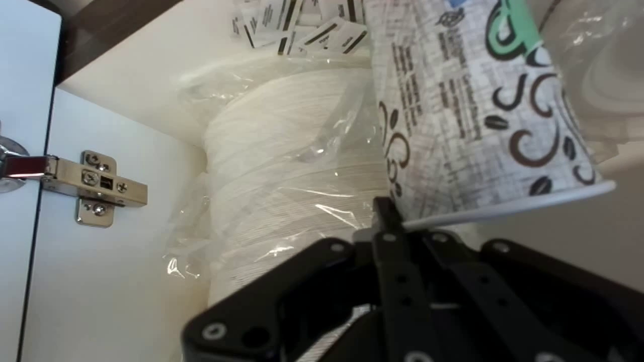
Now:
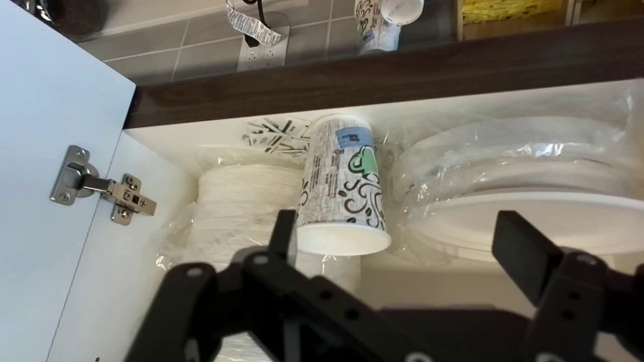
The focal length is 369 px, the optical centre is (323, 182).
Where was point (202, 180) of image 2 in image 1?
[207, 138]
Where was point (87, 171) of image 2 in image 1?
[6, 151]
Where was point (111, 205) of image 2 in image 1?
[72, 201]
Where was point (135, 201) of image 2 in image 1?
[107, 186]
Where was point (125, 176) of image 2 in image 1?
[83, 154]
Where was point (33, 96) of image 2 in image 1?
out of view
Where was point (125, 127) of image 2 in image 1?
[58, 80]
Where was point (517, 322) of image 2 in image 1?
on the gripper
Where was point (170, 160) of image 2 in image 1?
[154, 124]
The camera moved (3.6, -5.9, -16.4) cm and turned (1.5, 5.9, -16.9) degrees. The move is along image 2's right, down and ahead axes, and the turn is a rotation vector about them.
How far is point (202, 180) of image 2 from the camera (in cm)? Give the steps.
Same point in image 1: (207, 138)
Lens distortion: small
Without the rotation = (207, 138) rotated by (-1.5, -5.9, 16.9) degrees = (182, 108)
Disparity in y = 108 - 180 = -72 px
Pixels from centre = 108 - 182 = -74 px
Depth = (focal length × move down - pixels from centre × move ahead) / disparity = (369 × (-5.9) - (-74) × (-16.4)) / (-72) = (-2177.1 - 1213.6) / (-72) = -3390.7 / (-72) = 47.1 cm
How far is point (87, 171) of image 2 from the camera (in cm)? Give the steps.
Same point in image 1: (6, 151)
Lens distortion: small
Without the rotation = (6, 151) rotated by (-1.5, -5.9, 16.9) degrees = (-40, 53)
Disparity in x = -40 - 87 = -127 px
Pixels from centre = -40 - 323 = -363 px
Depth = (focal length × move right - pixels from centre × move ahead) / disparity = (369 × 3.6 - (-363) × (-16.4)) / (-127) = (1328.4 - 5953.2) / (-127) = -4624.8 / (-127) = 36.4 cm
